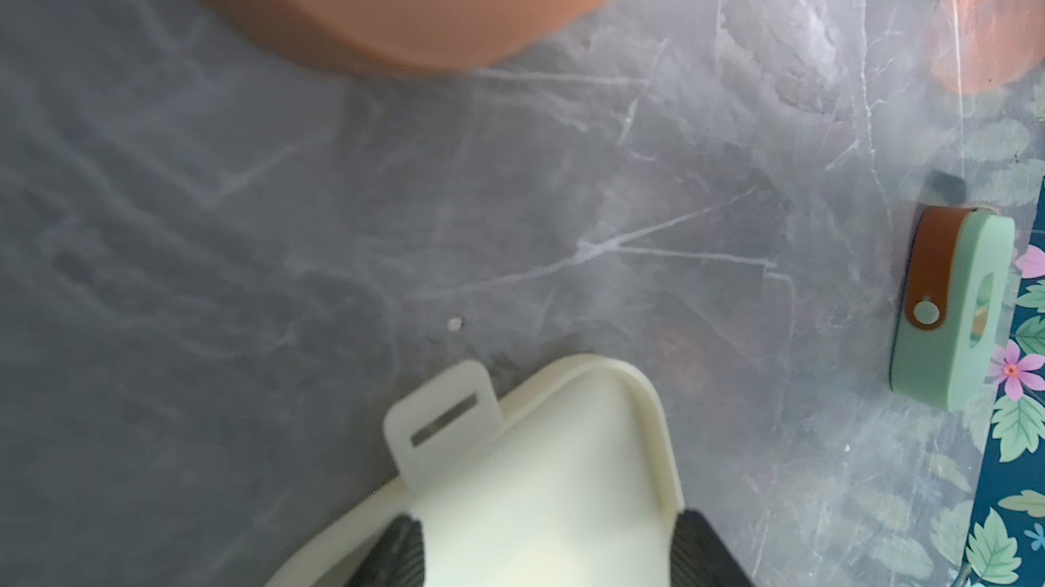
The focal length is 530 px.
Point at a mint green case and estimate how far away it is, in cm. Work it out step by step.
Position in the image: (939, 368)
Opposite edges: (930, 404), (973, 211)
Size in pixels = √((973 − 930)² + (404 − 211)²) = 198 px
Physical size ≈ 10.1 cm
Distance = focal length × physical size ÷ size in pixels = 530 × 10.1 ÷ 198 = 27.0 cm
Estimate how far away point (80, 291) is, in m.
0.07
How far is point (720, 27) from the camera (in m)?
0.14
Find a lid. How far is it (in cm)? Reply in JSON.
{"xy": [537, 486], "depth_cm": 13.0}
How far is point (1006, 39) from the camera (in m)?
0.37
